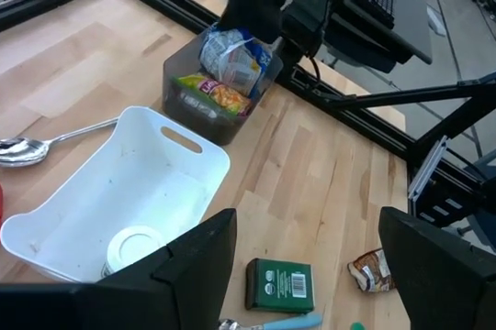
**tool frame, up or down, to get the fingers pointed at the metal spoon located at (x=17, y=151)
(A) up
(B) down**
(B) down

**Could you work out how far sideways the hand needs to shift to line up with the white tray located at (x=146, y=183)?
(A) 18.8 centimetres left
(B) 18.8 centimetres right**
(A) 18.8 centimetres left

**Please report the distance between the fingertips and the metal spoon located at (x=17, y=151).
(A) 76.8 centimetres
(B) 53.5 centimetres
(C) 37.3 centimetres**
(C) 37.3 centimetres

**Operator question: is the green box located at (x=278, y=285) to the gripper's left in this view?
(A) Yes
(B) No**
(A) Yes

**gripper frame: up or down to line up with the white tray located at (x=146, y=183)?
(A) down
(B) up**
(A) down

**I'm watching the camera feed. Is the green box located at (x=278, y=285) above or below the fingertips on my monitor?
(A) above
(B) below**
(B) below

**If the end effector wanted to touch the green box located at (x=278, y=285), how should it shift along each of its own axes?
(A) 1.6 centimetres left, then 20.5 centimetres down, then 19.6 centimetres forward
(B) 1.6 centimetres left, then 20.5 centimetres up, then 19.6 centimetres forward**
(A) 1.6 centimetres left, then 20.5 centimetres down, then 19.6 centimetres forward

